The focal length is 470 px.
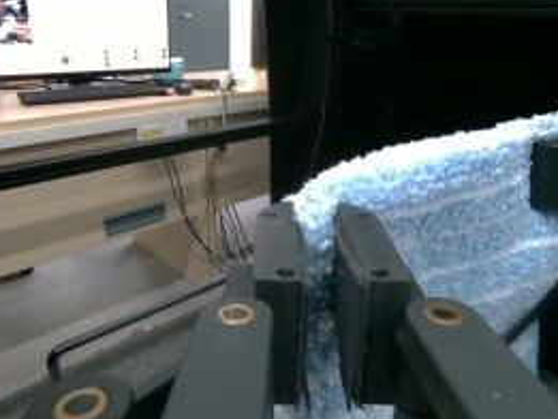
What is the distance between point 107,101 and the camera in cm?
141.7

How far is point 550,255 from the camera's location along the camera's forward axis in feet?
0.567

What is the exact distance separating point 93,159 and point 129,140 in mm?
388

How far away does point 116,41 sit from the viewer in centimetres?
157.9

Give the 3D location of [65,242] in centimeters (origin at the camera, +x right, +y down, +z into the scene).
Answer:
(-63.1, 9.8, 134.4)

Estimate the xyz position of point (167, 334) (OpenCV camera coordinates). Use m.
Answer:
(-0.381, 0.427, 1.566)

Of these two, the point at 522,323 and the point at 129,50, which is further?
the point at 129,50

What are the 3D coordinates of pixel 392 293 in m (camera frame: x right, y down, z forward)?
(0.019, 0.014, 0.078)

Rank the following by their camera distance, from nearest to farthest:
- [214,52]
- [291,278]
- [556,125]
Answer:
[291,278] < [556,125] < [214,52]

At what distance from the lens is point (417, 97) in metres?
1.350

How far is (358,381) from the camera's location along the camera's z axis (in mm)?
83

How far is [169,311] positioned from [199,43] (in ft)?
12.779

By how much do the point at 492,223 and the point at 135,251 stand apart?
79.47 inches

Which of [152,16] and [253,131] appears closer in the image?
[253,131]

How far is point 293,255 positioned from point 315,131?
1343 mm

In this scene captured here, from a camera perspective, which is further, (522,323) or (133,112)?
(133,112)

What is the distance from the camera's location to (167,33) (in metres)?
1.682

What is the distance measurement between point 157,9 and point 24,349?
1224 millimetres

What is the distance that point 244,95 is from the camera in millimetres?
1620

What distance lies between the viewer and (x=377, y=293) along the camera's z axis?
0.078m

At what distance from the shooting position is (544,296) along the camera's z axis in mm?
179

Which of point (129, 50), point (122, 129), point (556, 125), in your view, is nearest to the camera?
point (556, 125)

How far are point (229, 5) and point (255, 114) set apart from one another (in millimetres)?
3850
